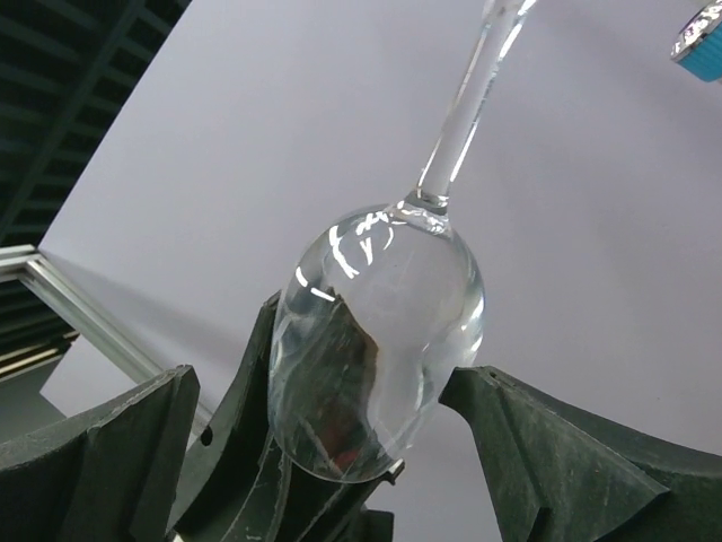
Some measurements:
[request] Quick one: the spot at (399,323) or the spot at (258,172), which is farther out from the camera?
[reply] I'd go with the spot at (258,172).
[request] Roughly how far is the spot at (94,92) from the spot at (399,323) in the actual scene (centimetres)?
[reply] Estimated: 258.1 cm.
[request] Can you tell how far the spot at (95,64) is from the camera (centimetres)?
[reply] Around 212.6 cm.
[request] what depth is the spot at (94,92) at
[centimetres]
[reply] About 222.4 cm.
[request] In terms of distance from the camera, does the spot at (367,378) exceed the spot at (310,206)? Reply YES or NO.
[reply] NO.
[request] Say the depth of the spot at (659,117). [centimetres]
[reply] It's about 50.5 cm away.
